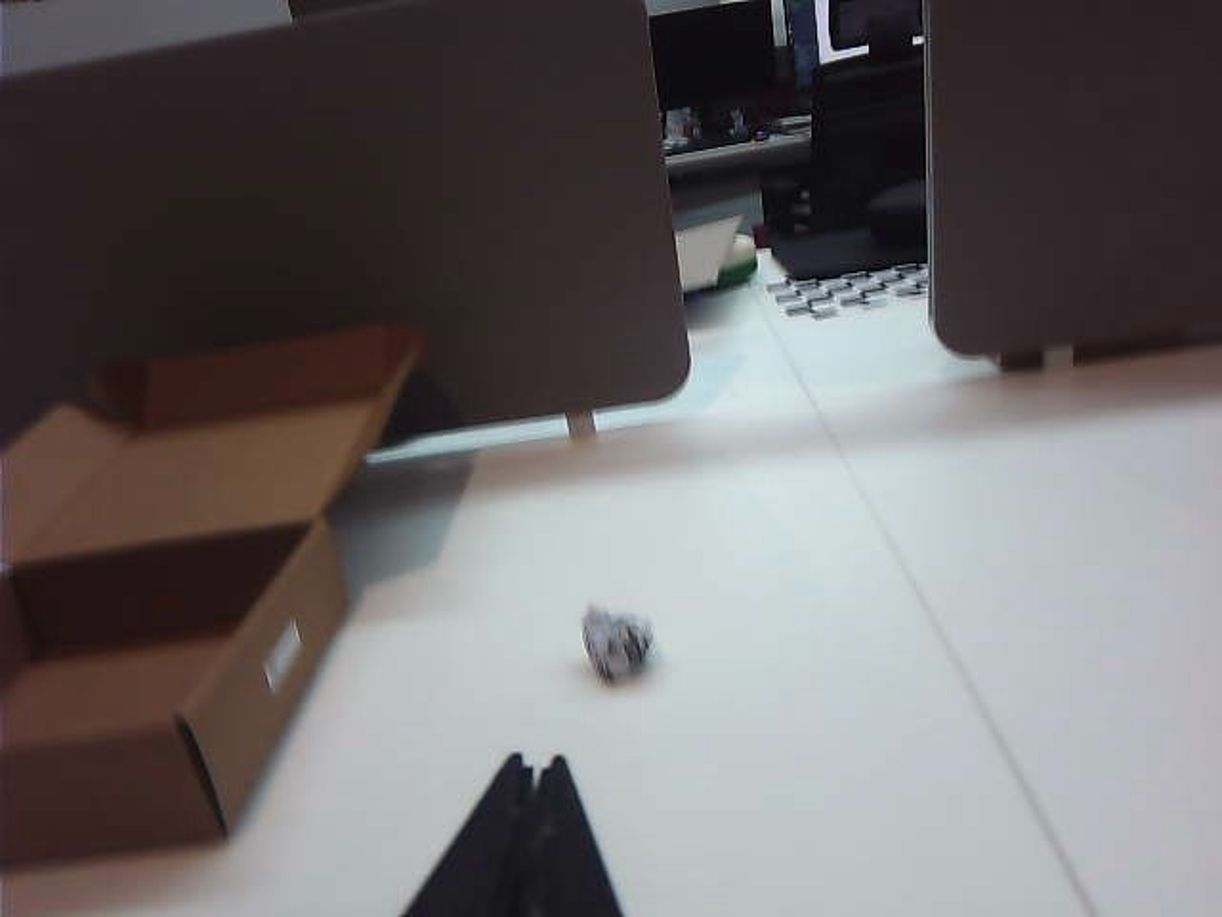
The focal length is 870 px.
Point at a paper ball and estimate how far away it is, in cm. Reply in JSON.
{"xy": [615, 644], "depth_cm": 42.8}
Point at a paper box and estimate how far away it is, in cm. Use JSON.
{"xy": [174, 612], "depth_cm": 54.0}
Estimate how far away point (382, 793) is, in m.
0.39
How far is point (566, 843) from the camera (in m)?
0.08
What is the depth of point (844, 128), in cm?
270.5
